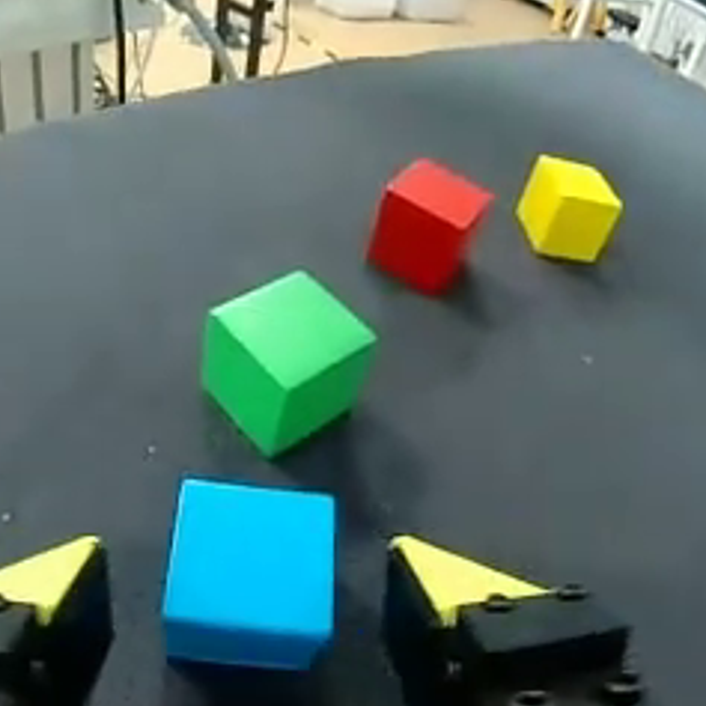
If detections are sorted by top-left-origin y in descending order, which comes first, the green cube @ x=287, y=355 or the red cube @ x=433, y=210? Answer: the green cube
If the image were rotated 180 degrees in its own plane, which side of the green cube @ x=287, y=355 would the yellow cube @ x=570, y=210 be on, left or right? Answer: left
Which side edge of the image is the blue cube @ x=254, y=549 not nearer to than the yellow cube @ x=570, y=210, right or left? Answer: right
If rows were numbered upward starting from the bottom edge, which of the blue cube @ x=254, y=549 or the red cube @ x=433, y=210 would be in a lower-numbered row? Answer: the blue cube
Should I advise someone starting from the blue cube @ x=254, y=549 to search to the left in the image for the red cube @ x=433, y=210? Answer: no
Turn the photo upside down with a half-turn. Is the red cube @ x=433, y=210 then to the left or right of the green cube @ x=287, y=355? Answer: left
